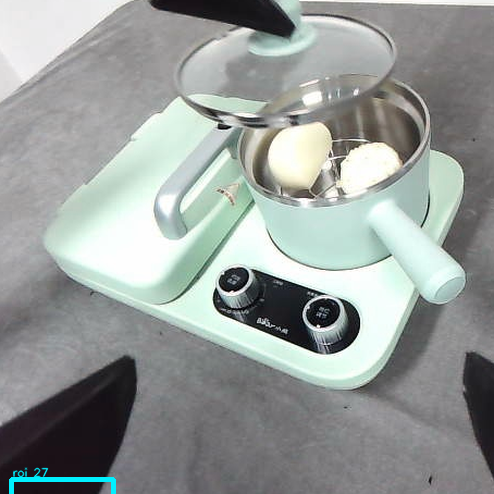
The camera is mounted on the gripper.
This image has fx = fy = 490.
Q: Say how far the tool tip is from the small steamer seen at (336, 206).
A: about 24 centimeters
